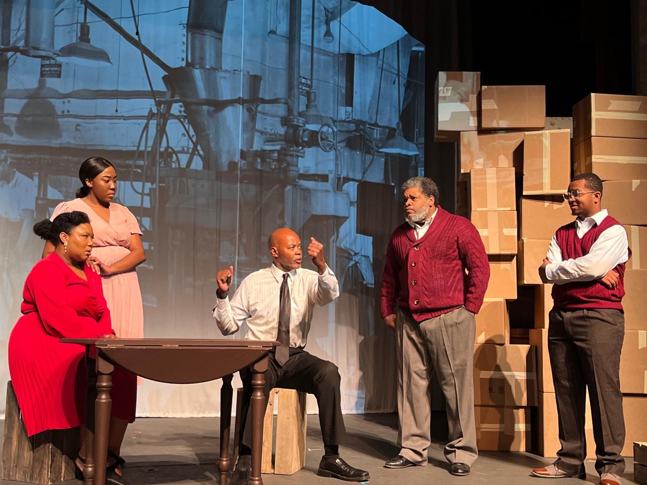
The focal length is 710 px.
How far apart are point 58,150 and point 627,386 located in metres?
4.30

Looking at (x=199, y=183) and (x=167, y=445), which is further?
(x=199, y=183)

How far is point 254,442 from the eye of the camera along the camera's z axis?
2881 millimetres

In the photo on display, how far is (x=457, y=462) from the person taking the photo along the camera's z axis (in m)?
3.50

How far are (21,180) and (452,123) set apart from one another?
3243 millimetres

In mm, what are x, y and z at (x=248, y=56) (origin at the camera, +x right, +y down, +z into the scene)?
(-602, -1500, 5680)

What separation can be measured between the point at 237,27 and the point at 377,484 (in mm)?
3880

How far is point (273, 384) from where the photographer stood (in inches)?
136

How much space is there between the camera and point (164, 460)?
3.67 meters

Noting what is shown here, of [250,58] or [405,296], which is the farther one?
[250,58]

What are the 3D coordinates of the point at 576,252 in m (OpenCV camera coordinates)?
(1.23, 0.05, 3.44)

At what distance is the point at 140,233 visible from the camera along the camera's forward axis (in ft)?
12.1

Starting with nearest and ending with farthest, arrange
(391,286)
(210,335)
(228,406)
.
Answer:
(228,406) < (391,286) < (210,335)

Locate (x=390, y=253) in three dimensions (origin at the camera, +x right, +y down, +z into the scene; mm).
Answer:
(379, 63, 3961)

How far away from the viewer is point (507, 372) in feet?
14.0

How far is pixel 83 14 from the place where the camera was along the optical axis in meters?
5.52

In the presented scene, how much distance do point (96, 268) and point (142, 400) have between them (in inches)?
87.2

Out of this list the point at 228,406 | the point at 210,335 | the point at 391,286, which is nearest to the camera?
the point at 228,406

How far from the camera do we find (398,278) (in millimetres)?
3967

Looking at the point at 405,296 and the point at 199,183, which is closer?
the point at 405,296

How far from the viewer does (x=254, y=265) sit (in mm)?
5566

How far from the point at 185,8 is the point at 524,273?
3410 millimetres

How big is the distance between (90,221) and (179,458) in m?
1.34
